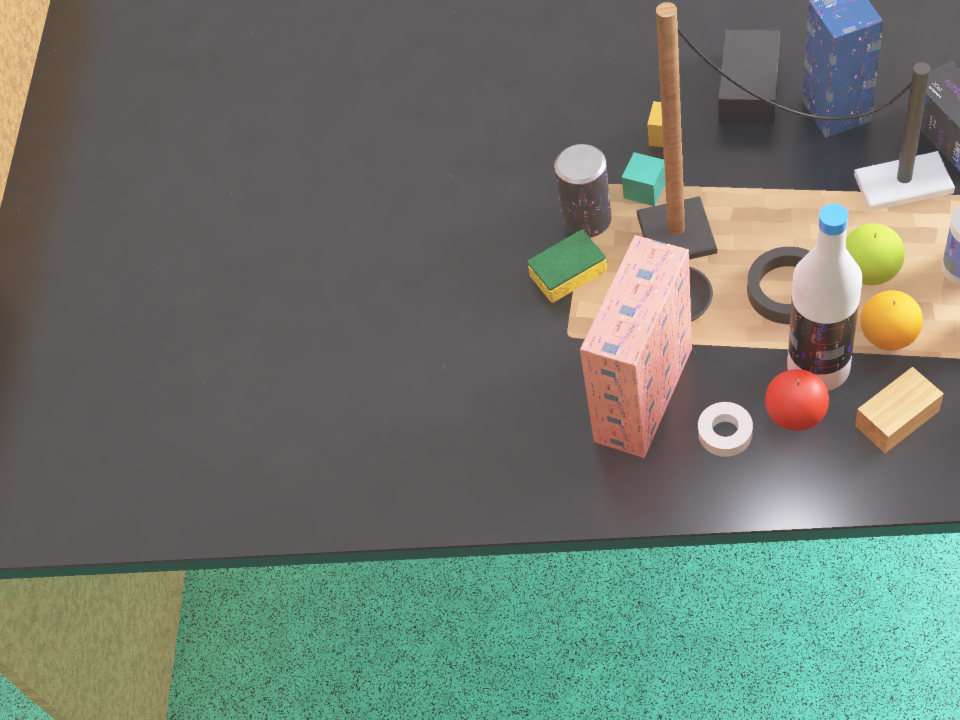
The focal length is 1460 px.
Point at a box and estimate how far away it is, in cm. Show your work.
Location: (841, 62)
Endpoints: (805, 55), (878, 60)
Apparent size = sqrt((878 - 805)^2 + (60 - 55)^2) = 73 px
Actual size: about 9.7 cm
Depth = focal length * actual size / apparent size = 1460 * 9.7 / 73 = 194.0 cm
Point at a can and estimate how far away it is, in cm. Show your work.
Location: (583, 189)
Endpoints: (578, 144), (588, 235)
Apparent size = sqrt((588 - 578)^2 + (235 - 144)^2) = 92 px
Actual size: about 12.7 cm
Depth = focal length * actual size / apparent size = 1460 * 12.7 / 92 = 201.5 cm
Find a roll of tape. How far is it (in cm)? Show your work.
Location: (721, 442)
Endpoints: (698, 429), (752, 429)
Apparent size = 752 - 698 = 54 px
Actual size: about 6.4 cm
Depth = focal length * actual size / apparent size = 1460 * 6.4 / 54 = 173.0 cm
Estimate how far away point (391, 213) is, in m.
2.028
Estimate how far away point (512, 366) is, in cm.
186.5
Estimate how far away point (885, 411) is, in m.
1.711
